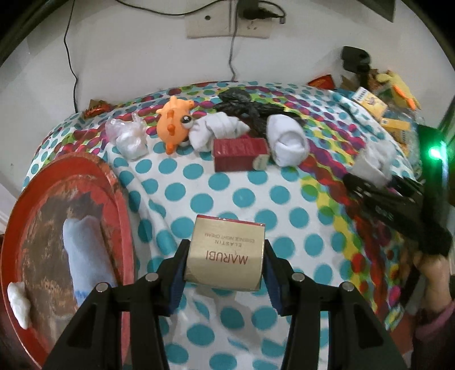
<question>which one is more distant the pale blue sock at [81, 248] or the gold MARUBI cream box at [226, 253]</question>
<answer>The pale blue sock.</answer>
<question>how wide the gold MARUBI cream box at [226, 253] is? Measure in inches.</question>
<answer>1.7 inches.</answer>
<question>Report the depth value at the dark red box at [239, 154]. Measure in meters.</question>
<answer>0.184 meters.</answer>
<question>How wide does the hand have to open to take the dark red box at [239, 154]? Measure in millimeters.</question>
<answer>40 millimeters.</answer>
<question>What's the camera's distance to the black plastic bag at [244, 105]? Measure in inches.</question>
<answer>8.9 inches.</answer>
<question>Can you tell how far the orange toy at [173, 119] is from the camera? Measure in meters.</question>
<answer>0.185 meters.</answer>
